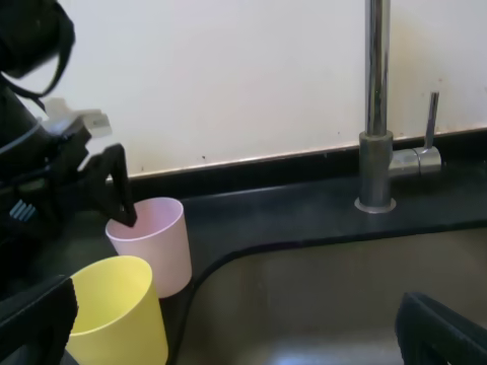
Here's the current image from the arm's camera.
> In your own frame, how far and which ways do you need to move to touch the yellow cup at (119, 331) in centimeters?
Left 7.6 cm; down 10.5 cm; forward 7.0 cm.
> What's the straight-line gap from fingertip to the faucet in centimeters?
32.3 cm.
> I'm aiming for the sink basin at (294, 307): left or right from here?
Right.
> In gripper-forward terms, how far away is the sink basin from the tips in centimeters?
18.4 cm.
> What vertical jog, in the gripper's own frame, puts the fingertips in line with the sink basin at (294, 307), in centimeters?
Down 20.9 cm.
